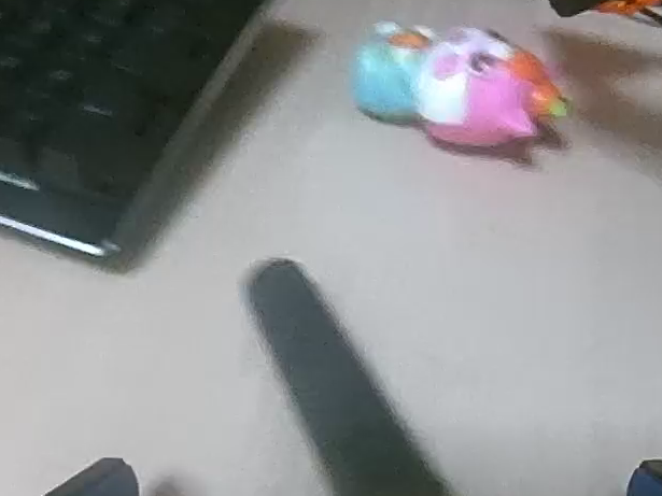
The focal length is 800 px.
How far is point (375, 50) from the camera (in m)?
0.264
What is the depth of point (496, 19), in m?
0.355
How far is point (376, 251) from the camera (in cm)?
23.2
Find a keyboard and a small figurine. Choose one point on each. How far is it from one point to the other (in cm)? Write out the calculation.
Keyboard: at (20, 69), depth ≈ 21.2 cm
Small figurine: at (475, 88), depth ≈ 25.1 cm
Offset in the image plane ≈ 13.5 cm
Depth offset = 25.1 − 21.2 = 3.9 cm
Total distance = √(offset in the image plane² + depth offset²) = √(13.5² + 3.9²) = 14.1 cm
